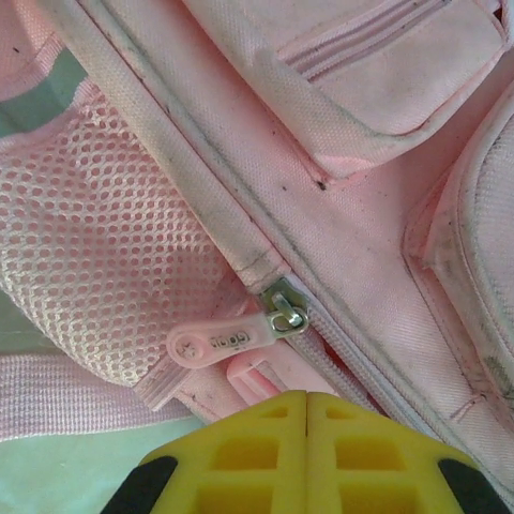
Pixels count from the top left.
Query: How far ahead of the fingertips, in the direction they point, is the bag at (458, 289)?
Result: approximately 4.0 centimetres
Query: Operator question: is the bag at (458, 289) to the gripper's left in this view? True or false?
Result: false
